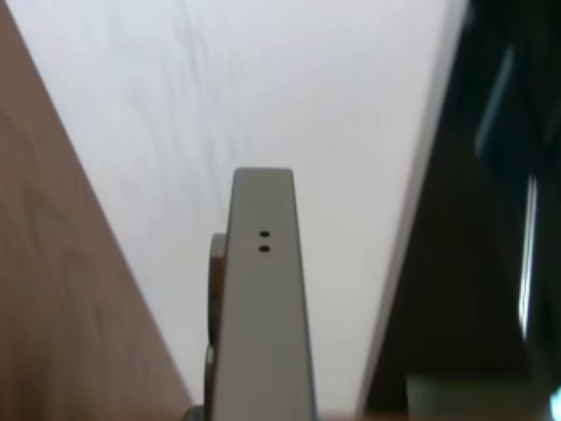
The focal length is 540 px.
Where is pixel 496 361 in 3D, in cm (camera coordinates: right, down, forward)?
(46.0, 32.3, 114.0)

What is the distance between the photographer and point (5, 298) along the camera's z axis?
0.429 metres

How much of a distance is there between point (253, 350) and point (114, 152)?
0.508 m

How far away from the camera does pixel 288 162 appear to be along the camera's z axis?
57.3 centimetres

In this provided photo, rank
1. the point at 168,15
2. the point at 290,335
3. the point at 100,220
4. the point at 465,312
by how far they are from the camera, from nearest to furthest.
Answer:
the point at 290,335
the point at 168,15
the point at 100,220
the point at 465,312

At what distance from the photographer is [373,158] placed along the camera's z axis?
57.2 centimetres

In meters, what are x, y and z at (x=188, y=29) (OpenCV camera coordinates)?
(-0.075, -0.148, 0.450)

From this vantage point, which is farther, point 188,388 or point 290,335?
point 188,388

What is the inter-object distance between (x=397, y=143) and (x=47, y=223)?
1.152ft

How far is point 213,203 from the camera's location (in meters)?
0.624

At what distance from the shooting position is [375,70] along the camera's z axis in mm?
491

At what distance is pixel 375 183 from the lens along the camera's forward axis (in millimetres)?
601

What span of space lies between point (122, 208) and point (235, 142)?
0.571ft

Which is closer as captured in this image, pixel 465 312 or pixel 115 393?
pixel 115 393

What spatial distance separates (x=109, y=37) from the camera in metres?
0.454

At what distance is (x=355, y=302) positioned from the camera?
80.2 cm

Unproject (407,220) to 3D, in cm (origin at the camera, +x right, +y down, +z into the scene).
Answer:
(15.1, 1.3, 65.5)

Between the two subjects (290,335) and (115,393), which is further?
(115,393)

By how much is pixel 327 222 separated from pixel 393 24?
0.851 feet

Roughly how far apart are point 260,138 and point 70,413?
0.345 metres

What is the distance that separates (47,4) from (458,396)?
1.123m

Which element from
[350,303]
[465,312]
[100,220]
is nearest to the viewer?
[100,220]

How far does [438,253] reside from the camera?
0.837 m
